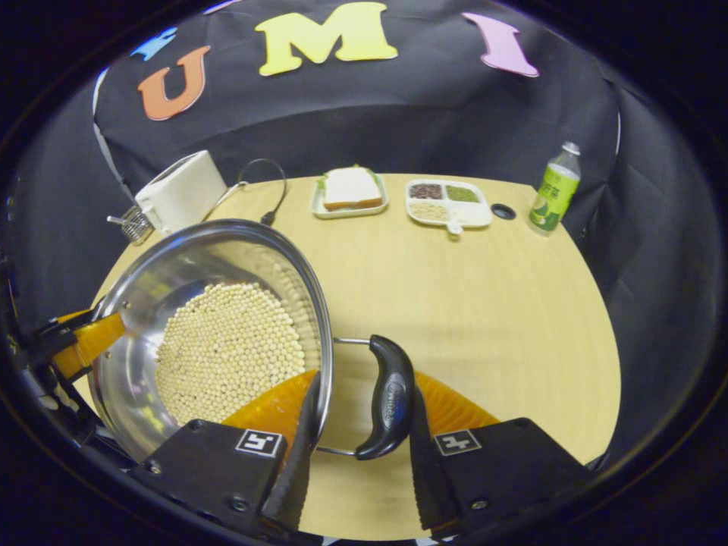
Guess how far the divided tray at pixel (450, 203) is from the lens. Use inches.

about 17.2 inches

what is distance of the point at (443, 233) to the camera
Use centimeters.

about 40.3 centimeters

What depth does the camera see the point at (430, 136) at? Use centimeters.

about 55.7 centimeters

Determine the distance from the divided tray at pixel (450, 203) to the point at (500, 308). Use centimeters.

about 25.0 centimeters

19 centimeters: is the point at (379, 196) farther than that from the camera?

yes

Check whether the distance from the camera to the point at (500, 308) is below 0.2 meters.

no

